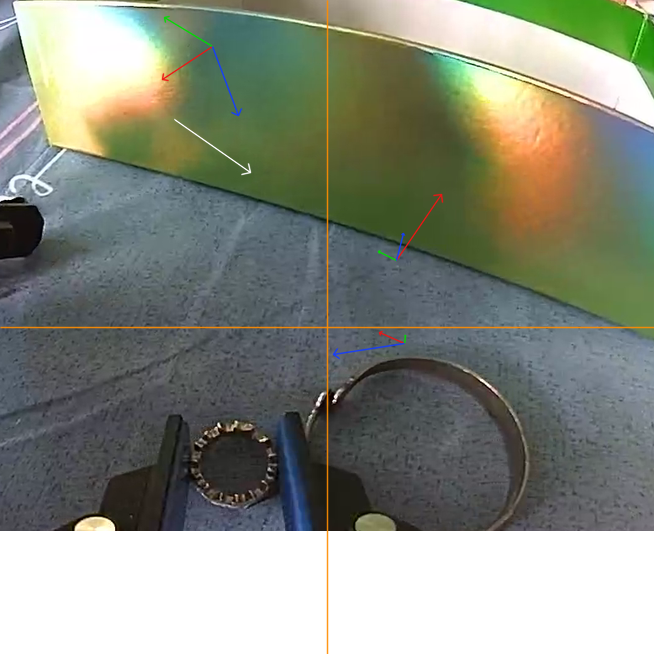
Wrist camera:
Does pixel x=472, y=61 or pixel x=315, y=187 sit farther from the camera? My answer is pixel x=315, y=187.
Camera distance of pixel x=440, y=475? I'd estimate 12.6 centimeters.
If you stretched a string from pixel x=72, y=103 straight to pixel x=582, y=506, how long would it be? Estimated: 22.8 centimeters.
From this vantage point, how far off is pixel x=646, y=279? 15.0 centimeters or so.
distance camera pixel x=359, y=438 I'd estimate 13.1 centimeters.
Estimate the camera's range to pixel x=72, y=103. Somewhere near 18.4 centimeters.
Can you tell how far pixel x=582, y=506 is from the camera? Close to 12.1 centimeters.
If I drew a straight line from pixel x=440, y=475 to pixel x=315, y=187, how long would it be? My estimate is 10.1 centimeters.
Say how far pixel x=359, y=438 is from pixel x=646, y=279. Somewhere around 10.9 centimeters.
